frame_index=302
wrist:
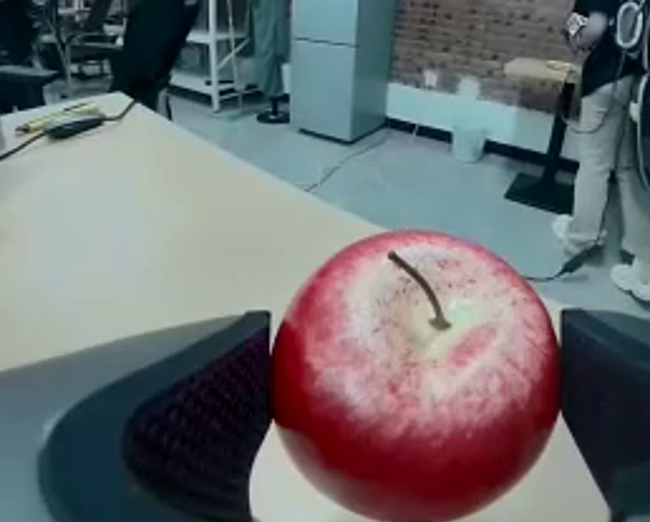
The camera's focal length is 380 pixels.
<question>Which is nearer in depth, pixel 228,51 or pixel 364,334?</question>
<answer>pixel 364,334</answer>
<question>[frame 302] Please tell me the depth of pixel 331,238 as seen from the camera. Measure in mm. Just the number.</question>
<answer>364</answer>
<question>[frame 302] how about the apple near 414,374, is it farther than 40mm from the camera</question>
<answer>Yep.</answer>
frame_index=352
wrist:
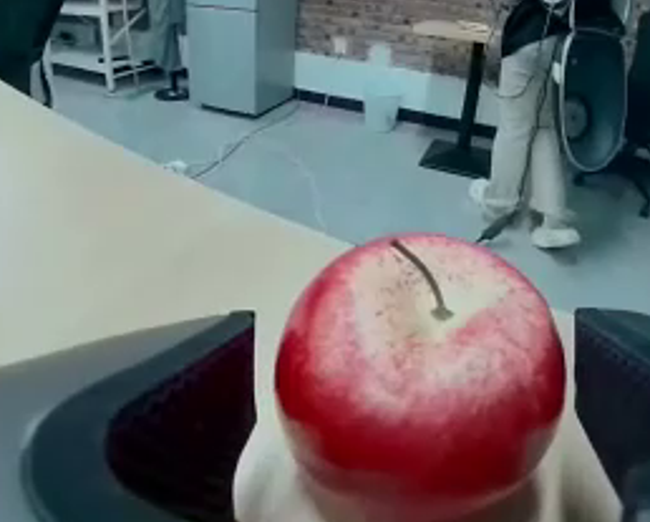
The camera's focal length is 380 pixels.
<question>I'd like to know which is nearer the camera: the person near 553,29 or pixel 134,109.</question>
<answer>person near 553,29</answer>
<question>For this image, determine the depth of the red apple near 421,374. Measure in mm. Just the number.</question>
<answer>71</answer>
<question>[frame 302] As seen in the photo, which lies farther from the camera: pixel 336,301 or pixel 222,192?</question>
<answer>pixel 222,192</answer>
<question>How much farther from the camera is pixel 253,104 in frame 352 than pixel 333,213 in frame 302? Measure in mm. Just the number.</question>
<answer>1757</answer>
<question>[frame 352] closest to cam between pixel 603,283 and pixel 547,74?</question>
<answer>pixel 547,74</answer>
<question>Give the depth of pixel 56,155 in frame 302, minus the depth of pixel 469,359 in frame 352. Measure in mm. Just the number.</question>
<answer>421</answer>
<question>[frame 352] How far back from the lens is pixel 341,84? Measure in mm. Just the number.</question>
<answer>2407</answer>
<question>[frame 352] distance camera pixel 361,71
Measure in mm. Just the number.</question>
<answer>2299</answer>
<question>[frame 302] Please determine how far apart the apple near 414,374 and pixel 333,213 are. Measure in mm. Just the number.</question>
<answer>338</answer>
